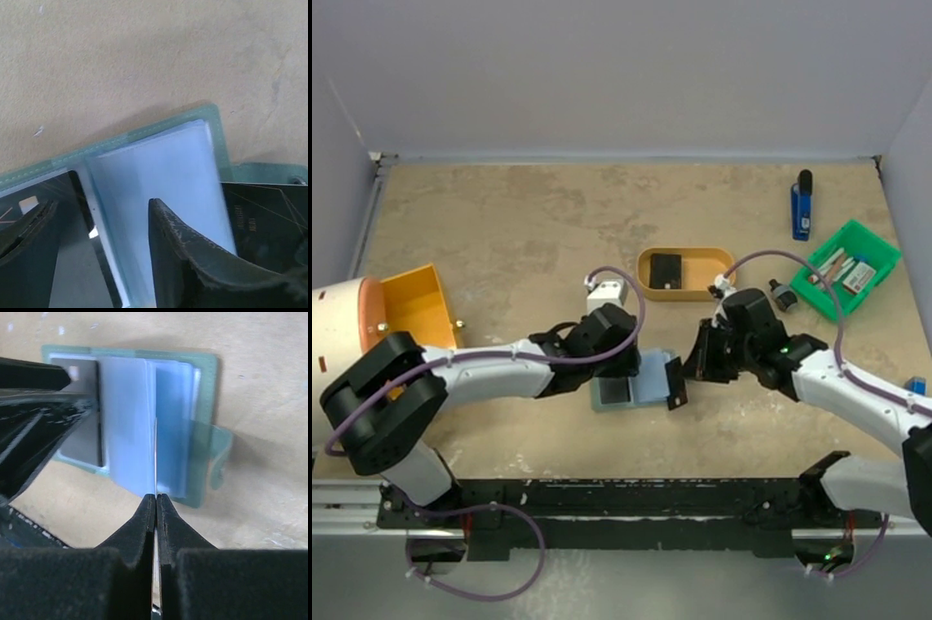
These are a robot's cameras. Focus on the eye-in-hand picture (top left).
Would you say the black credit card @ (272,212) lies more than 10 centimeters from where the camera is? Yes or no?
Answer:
yes
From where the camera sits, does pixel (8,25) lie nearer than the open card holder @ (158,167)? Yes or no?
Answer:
yes
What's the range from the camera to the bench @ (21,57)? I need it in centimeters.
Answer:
Around 15.1 centimeters.
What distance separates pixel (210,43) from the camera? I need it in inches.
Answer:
7.7 inches.
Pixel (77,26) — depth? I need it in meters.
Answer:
I'd say 0.161 meters.
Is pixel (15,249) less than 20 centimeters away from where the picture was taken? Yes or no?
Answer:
yes
